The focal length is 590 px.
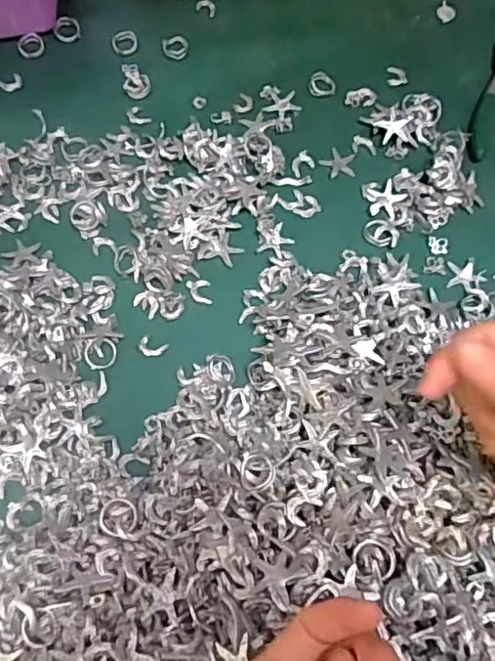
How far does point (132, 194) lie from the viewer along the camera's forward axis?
17.31 inches

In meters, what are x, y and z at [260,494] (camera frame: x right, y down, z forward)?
(0.006, 0.091, 0.328)

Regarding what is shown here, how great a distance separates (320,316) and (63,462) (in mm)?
186

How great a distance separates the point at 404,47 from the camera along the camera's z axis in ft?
1.74

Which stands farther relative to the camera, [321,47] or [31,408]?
[321,47]

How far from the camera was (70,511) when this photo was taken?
1.088 feet

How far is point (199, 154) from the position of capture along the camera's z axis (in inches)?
17.49

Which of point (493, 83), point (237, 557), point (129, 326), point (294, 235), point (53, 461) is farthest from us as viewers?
point (493, 83)

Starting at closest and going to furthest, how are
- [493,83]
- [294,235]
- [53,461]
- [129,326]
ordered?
[53,461] < [129,326] < [294,235] < [493,83]

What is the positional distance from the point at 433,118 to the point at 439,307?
165 millimetres

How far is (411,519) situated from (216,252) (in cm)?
21.7

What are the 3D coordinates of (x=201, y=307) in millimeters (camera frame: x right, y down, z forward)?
(-33, -15, 409)

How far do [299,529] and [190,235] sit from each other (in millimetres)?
217

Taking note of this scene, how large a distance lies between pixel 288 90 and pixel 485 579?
0.38 meters

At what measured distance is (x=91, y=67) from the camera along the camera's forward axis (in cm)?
48.5

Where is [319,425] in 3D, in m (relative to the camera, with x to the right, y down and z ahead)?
(0.039, 0.054, 0.339)

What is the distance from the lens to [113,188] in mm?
439

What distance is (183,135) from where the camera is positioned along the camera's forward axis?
18.16 inches

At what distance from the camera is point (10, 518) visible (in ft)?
1.10

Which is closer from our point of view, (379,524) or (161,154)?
(379,524)

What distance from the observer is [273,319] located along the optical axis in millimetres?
387

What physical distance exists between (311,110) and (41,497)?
35.8cm

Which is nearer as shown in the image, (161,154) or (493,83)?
(161,154)
